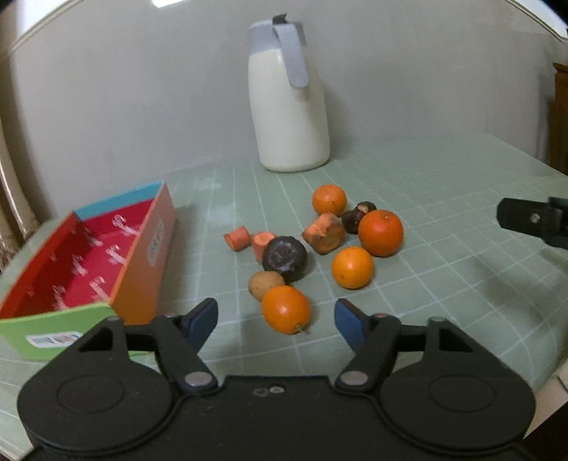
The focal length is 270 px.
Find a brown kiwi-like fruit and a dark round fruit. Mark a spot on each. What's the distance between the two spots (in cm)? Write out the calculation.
Brown kiwi-like fruit: pixel (265, 284), depth: about 18.7 cm
Dark round fruit: pixel (285, 254), depth: about 21.3 cm
Gap across the image: about 2.5 cm
Depth gap = 21.3 - 18.7 = 2.6 cm
Straight-line distance = sqrt(gap across the image^2 + depth gap^2) = sqrt(2.5^2 + 2.6^2) = 3.6 cm
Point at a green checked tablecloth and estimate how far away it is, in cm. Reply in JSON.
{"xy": [444, 177], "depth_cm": 34.7}
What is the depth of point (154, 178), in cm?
54.4
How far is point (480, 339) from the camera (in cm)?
13.2
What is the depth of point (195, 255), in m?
0.27
